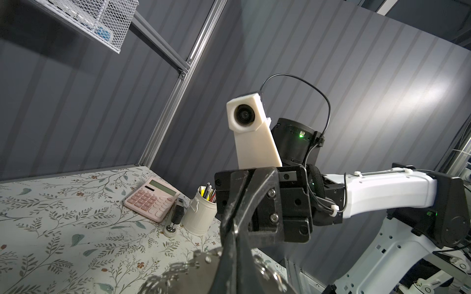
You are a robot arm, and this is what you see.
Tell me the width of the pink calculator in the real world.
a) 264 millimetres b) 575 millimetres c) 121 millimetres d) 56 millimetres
c
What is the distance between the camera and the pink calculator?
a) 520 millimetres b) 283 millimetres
a
